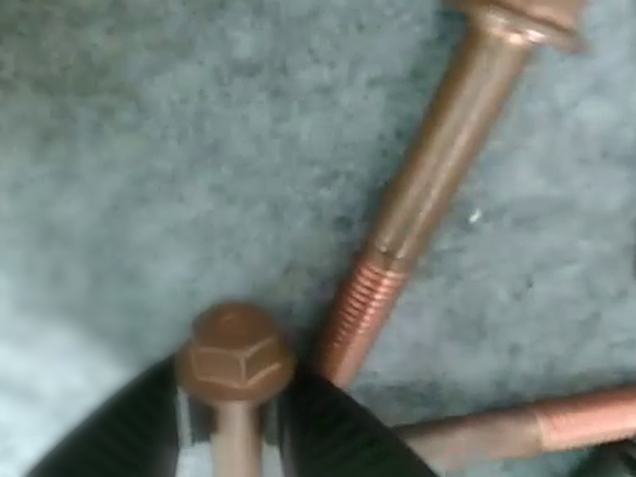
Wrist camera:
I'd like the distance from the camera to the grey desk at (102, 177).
10.0 cm
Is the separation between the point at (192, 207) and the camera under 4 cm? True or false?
False
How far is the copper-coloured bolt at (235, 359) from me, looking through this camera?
9.8 cm
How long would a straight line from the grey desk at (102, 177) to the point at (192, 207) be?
1.5 cm
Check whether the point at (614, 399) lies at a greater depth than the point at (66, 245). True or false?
True
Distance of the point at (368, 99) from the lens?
10.0 cm
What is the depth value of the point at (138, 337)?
11.3 cm
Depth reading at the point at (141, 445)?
9.5 cm
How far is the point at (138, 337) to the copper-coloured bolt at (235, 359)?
2.5 cm
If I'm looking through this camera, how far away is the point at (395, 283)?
10.4 cm
